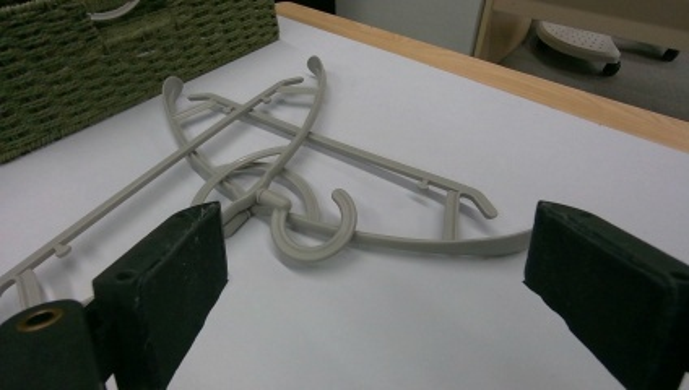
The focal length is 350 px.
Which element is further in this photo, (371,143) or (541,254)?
(371,143)

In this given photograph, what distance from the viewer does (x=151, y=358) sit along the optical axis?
6.3 centimetres

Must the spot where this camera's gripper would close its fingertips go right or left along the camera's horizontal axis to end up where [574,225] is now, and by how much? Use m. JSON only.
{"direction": "right", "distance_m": 0.044}

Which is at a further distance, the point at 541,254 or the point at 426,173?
the point at 426,173

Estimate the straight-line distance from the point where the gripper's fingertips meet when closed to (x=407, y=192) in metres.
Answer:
0.193

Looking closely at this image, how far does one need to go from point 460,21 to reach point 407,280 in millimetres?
1446

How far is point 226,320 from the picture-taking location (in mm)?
228

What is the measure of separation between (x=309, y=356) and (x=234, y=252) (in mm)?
98

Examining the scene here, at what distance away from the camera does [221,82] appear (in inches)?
17.49

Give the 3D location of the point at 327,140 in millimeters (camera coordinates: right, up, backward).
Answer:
(-16, 52, -340)

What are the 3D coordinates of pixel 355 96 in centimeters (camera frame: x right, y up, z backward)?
(1.3, 11.3, -40.7)

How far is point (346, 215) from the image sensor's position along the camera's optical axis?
254 mm

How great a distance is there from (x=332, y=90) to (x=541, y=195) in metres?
0.252

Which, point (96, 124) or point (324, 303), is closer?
point (324, 303)

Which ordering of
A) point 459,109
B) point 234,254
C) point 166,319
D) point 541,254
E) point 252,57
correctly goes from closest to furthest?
point 166,319 → point 541,254 → point 234,254 → point 459,109 → point 252,57

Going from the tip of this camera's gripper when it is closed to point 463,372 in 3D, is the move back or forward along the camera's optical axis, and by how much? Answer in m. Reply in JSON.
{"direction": "forward", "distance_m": 0.087}

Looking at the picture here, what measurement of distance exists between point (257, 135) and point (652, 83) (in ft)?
6.008

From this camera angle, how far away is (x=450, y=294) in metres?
0.233

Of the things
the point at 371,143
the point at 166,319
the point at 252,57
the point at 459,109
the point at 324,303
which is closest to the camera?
the point at 166,319

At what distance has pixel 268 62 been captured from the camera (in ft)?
1.561

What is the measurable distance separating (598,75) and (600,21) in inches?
19.89

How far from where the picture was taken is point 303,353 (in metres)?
0.212

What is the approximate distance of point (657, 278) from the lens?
6.2 centimetres

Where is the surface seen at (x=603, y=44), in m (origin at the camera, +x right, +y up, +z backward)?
(1.121, 0.648, -1.513)

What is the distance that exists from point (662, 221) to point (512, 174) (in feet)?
0.361

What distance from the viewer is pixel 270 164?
12.49 inches

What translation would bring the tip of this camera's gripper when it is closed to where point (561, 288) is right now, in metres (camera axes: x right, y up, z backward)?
(0.044, -0.016, 0.028)
